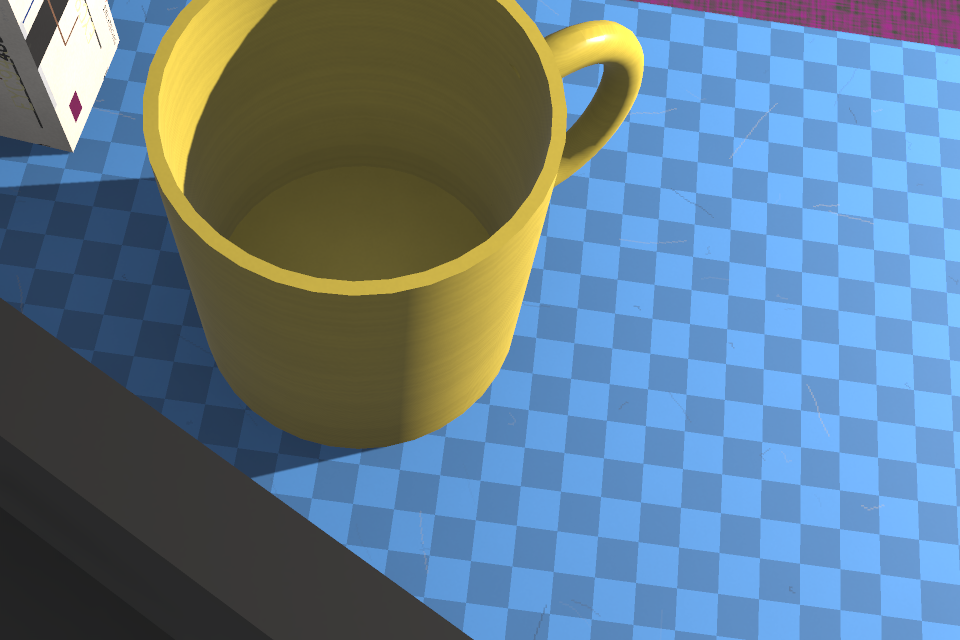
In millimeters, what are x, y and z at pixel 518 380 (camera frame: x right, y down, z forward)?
(10, 16, 329)

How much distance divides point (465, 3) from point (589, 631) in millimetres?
154

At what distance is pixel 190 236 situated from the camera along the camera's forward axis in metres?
0.238

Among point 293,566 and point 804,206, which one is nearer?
point 293,566

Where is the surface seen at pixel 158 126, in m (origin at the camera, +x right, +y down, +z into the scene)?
(-0.064, -0.038, 0.242)

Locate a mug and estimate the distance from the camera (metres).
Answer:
(368,194), 0.343 metres

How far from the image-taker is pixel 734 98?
37.2cm

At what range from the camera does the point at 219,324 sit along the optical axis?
275mm

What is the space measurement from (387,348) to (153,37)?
160mm

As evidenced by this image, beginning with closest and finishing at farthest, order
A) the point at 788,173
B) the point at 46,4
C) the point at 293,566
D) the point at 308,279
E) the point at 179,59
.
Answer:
1. the point at 293,566
2. the point at 308,279
3. the point at 179,59
4. the point at 46,4
5. the point at 788,173

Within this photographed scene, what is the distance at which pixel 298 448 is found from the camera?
316 millimetres

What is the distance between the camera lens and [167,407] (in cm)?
31.8

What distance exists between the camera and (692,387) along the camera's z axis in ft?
1.090

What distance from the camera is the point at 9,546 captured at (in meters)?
0.297

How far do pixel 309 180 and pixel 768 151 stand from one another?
5.38 inches

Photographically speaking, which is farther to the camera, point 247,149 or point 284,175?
point 284,175

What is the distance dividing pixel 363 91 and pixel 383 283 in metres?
0.097

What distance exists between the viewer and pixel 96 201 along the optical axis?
13.39 inches
